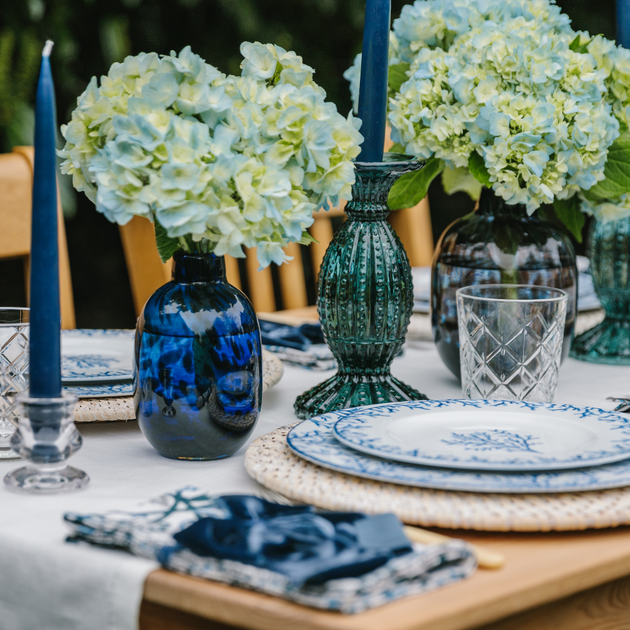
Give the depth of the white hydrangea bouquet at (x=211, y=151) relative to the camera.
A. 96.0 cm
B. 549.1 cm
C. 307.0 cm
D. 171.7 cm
A
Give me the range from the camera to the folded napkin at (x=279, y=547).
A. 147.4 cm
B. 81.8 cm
B
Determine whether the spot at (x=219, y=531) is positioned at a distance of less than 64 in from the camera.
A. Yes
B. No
A
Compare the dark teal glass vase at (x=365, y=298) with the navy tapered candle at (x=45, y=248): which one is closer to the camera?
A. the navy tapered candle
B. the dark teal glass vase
A
